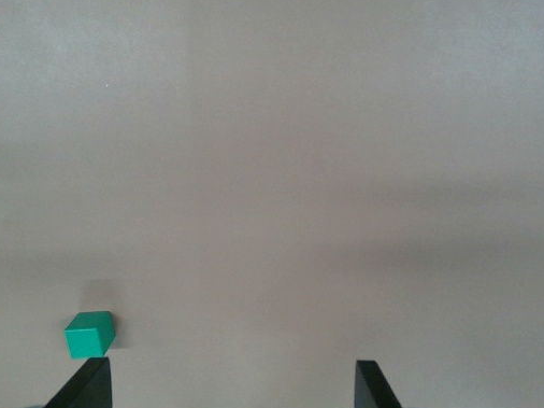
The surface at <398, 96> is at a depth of 21.7 inches.
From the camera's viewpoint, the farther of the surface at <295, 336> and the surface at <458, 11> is the surface at <295, 336>.
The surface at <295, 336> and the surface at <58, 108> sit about 18.4 inches from each other.
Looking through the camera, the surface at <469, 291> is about 24.5 inches away.
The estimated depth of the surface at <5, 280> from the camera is 23.9 inches.
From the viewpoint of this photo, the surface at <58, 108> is 21.5 inches away.
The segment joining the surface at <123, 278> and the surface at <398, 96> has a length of 18.3 inches.
